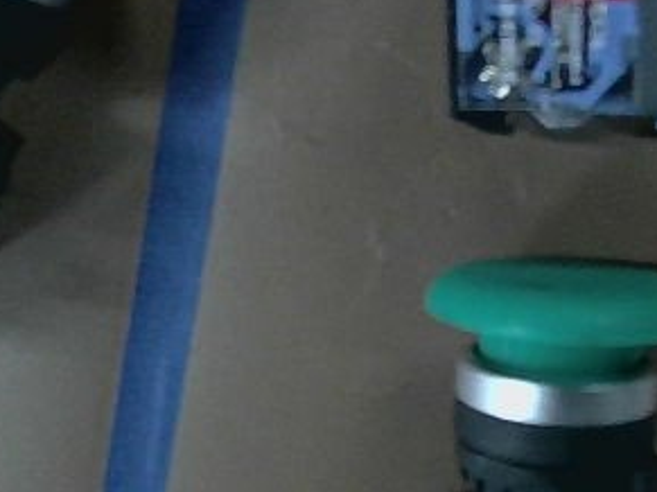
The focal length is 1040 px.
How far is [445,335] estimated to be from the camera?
0.542ft

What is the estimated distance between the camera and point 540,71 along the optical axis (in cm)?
13.4

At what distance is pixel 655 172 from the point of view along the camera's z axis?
16.0 centimetres

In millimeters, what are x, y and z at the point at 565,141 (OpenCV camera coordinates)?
(37, -16, 161)

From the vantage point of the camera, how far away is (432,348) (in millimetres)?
166

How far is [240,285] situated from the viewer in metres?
0.167

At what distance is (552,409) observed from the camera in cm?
13.3

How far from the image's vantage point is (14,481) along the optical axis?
0.173 metres

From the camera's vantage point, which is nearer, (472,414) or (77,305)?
(472,414)

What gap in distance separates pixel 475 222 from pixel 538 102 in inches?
1.29

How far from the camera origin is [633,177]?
161 millimetres

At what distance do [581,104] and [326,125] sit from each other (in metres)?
0.045

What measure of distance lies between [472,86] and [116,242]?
0.064 metres

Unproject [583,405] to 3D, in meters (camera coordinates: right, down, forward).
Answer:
(0.033, 0.021, 0.132)

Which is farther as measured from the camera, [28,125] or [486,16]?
[28,125]

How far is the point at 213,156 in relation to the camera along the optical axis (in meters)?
0.166

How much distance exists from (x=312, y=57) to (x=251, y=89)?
0.011 meters

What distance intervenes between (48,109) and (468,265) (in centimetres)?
6.9

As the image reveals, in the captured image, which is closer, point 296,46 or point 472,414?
point 472,414

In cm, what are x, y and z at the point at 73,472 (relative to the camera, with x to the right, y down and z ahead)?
(-4.1, 3.7, 17.2)

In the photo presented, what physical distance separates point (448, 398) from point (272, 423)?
1.12 inches
